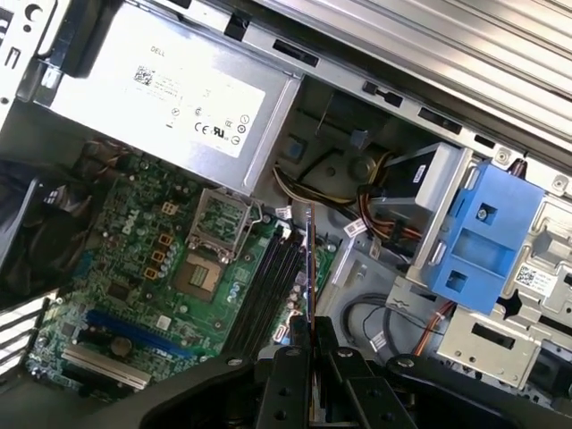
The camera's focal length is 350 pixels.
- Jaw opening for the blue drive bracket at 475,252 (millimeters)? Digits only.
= 44
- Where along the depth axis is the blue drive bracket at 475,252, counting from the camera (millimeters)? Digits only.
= 212
